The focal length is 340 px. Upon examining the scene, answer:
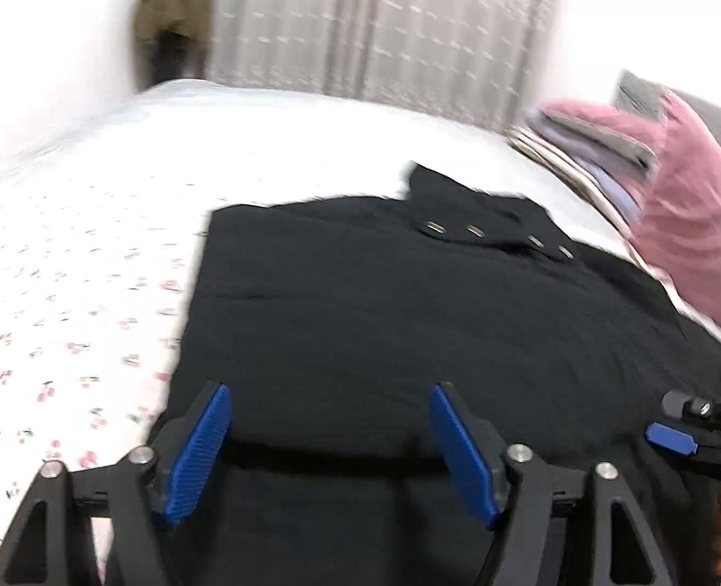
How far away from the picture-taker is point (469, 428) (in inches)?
3.61

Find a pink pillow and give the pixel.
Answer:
[690,220]

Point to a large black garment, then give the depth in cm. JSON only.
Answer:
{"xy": [396, 307], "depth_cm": 22.0}

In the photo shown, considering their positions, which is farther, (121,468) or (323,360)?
(323,360)

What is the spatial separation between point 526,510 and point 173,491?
82mm

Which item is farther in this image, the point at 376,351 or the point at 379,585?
the point at 376,351

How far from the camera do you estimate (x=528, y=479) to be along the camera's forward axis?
6.6cm

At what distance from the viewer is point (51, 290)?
0.191 m

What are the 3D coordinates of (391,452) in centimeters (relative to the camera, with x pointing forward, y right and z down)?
(14.7, 1.6, 7.6)

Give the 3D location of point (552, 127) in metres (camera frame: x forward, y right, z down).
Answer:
(0.845, 0.622, -0.529)

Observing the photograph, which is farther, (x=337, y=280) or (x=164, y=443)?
(x=337, y=280)

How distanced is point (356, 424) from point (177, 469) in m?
0.100

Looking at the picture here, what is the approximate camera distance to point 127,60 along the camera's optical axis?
115.4cm

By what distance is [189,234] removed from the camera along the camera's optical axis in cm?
28.4

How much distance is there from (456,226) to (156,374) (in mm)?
302

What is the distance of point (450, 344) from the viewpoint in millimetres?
205

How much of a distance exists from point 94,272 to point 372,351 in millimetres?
242

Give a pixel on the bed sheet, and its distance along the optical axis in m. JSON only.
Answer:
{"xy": [43, 340], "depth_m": 0.157}

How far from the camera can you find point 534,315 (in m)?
0.243

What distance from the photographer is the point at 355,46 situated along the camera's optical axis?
153.4cm
